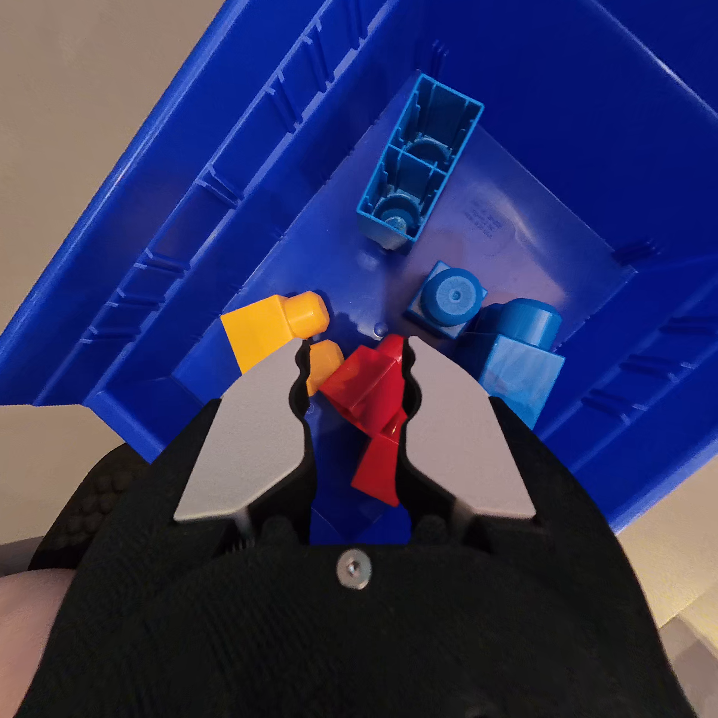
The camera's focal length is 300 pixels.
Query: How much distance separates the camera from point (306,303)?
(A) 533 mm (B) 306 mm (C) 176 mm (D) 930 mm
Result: C
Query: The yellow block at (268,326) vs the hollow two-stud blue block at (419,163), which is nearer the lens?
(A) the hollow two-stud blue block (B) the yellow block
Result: A
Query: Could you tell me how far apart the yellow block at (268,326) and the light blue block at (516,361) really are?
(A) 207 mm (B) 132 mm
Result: B
